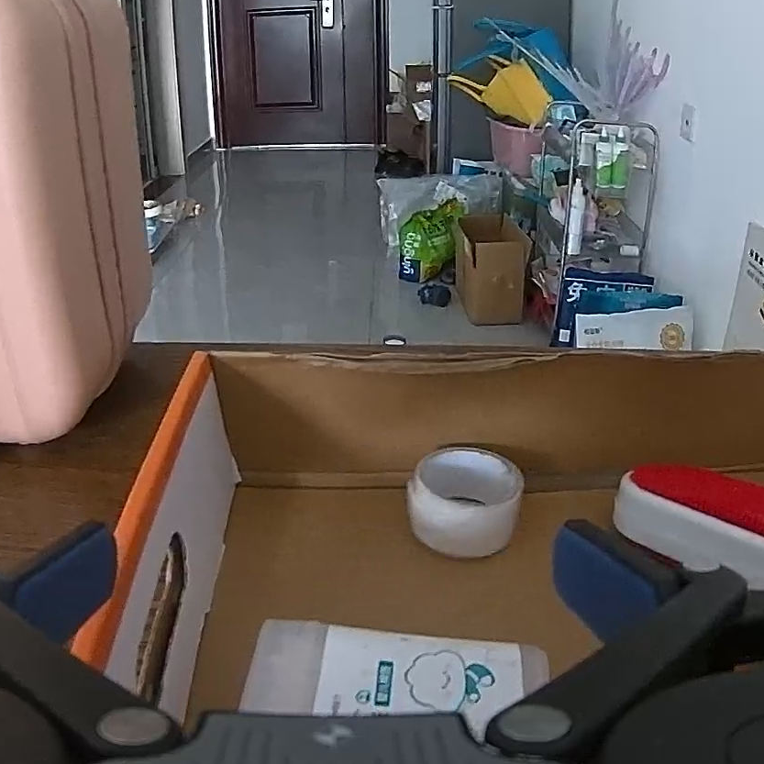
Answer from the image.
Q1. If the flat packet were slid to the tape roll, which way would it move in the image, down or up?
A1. Up.

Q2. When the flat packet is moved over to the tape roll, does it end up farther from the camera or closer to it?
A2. Farther.

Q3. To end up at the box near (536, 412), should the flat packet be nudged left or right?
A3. Right.

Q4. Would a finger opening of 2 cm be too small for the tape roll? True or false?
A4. True.

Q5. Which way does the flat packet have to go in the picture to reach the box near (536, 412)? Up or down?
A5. Up.

